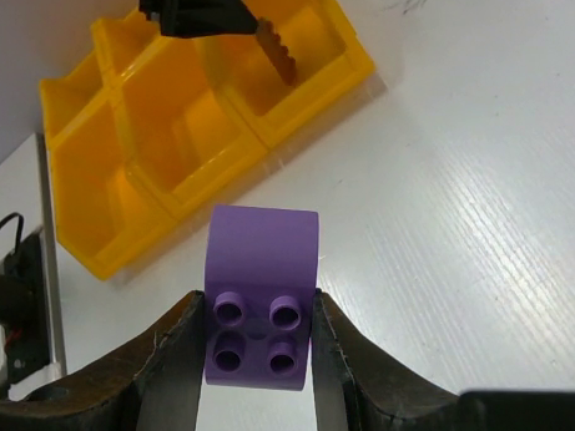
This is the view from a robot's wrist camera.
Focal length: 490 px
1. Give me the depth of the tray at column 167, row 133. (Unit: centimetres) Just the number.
58
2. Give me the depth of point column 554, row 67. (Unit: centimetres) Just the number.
38
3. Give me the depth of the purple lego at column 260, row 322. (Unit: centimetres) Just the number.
14
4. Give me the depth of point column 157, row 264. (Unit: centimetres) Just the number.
53
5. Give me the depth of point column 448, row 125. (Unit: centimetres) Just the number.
41
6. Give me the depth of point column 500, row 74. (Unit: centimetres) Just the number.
40
